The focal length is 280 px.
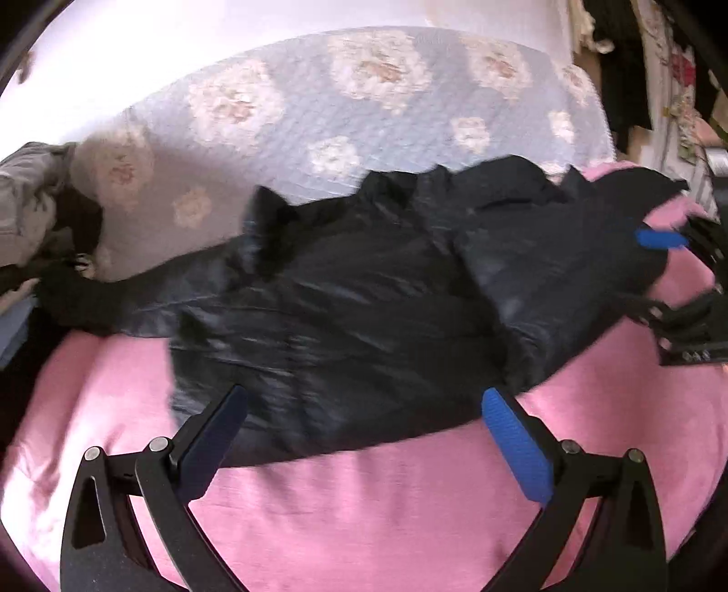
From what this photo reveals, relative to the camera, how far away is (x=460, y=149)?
0.494m

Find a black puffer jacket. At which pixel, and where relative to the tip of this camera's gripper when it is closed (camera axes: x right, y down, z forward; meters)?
[364,310], offset (0.001, -0.029, 0.098)

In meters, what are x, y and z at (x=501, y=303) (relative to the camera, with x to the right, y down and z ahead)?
(0.119, 0.000, 0.221)

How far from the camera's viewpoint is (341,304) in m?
0.236

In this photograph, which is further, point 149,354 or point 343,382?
point 149,354

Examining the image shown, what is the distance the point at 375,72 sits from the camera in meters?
0.415

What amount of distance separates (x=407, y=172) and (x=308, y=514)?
50.3 centimetres

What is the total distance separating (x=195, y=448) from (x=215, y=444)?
0.49 inches

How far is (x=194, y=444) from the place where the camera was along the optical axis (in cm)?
6.5

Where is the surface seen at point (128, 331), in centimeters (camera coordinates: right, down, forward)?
(-33.9, 4.0, 29.8)

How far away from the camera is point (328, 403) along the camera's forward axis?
0.168 m

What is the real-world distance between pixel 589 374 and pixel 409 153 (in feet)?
1.591

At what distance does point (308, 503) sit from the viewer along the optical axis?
0.164m

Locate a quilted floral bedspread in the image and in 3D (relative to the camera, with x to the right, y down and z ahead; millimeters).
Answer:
(345, 114), at (-33, -364, 449)

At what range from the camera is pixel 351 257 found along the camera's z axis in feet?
0.977

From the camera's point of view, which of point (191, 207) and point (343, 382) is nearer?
point (343, 382)

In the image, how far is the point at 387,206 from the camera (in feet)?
1.333

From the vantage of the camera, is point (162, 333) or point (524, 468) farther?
point (162, 333)

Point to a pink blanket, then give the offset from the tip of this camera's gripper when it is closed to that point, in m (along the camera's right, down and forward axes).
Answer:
(364, 509), offset (0.001, 0.108, 0.025)

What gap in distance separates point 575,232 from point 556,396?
21.0cm
